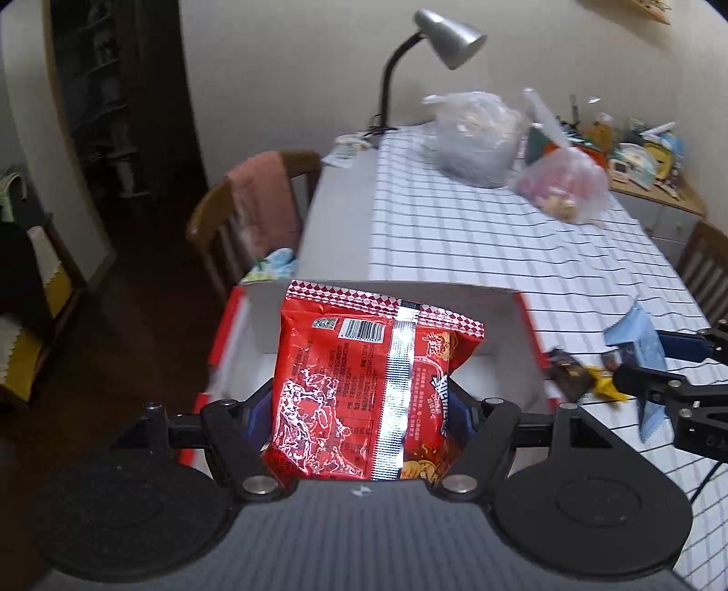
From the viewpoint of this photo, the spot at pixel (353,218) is 58.6 cm away.
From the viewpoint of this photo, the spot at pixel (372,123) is 87.8 cm away.
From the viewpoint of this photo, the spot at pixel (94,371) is 113.9 cm away.
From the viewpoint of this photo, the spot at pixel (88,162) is 214.2 cm away.
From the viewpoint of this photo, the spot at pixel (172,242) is 181.1 cm away.
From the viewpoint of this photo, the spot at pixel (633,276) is 48.8 cm away.
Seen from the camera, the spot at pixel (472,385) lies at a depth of 35.2 cm.
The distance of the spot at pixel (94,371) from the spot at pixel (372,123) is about 147.4 cm.
